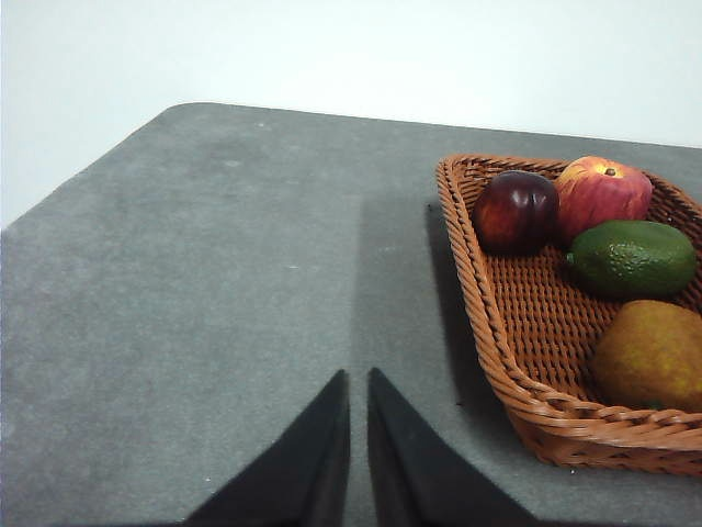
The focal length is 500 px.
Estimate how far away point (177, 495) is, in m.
0.22
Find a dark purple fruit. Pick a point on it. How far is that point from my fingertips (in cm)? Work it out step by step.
Where the fingertips would meet: pixel (363, 383), depth ≈ 12.3 cm
Dark purple fruit: pixel (516, 211), depth ≈ 36.2 cm
Ahead = object depth - fingertip depth = 36.2 - 12.3 = 23.9 cm
Right of the fingertips ≈ 11.3 cm
Down from the fingertips ≈ -6.8 cm
Total distance = √(ahead² + right² + down²) = √(23.9² + 11.3² + (-6.8)²) = 27.3 cm
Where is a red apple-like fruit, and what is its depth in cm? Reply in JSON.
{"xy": [603, 193], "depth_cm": 36.2}
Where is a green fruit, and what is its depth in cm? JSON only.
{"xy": [631, 258], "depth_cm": 32.5}
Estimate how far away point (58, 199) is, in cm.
43.6
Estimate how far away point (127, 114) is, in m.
0.71
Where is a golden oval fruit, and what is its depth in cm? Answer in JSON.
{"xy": [653, 354], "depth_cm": 24.2}
